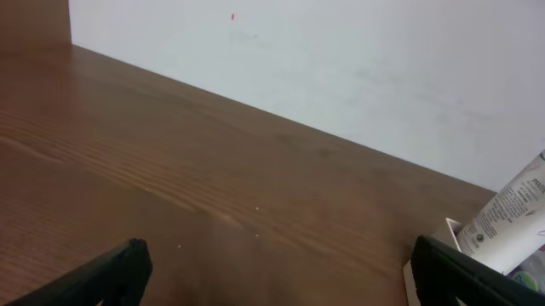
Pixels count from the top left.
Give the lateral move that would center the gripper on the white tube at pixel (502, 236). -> Right 8 inches
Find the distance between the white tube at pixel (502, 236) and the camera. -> 9 inches
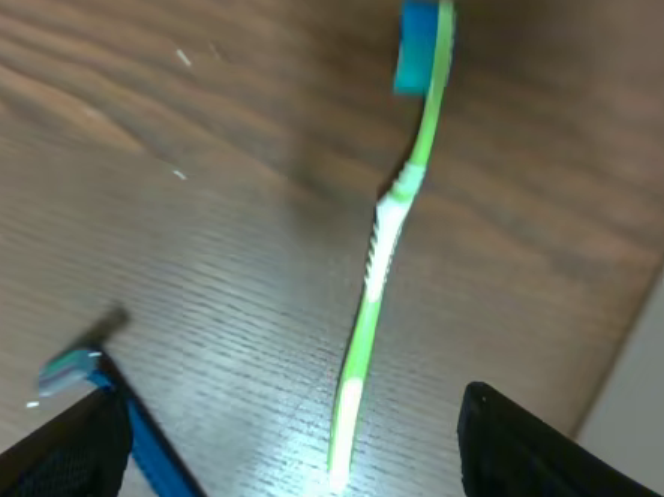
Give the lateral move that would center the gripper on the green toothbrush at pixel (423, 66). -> Right 2 inches
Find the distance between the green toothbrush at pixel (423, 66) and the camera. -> 7 inches
